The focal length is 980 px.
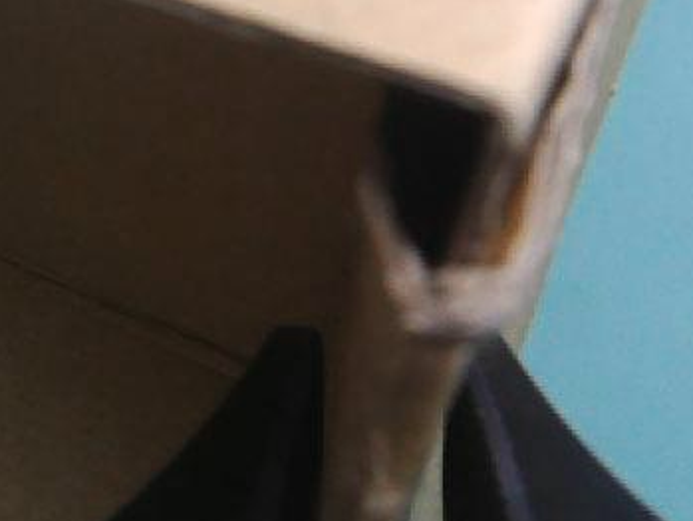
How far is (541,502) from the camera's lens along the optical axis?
3.30 inches

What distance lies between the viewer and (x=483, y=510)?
0.094 metres

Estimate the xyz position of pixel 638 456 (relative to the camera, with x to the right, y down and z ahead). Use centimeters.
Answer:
(7.1, 4.7, 24.6)

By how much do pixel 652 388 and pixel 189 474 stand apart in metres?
0.191

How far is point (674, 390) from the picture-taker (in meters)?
0.255

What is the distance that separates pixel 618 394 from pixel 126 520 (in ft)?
0.636

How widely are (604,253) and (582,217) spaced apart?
1.2cm

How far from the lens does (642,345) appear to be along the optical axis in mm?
261

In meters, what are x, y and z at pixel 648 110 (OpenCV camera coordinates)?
(0.094, -0.047, 0.302)

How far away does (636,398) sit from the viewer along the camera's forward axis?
0.254m

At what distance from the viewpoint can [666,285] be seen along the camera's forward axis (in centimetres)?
27.0

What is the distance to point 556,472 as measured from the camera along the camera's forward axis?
88 mm

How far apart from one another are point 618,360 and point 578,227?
1.59 inches

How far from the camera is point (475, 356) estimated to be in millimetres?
110

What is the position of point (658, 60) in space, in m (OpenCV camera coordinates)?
(0.102, -0.065, 0.313)

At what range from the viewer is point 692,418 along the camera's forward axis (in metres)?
0.251
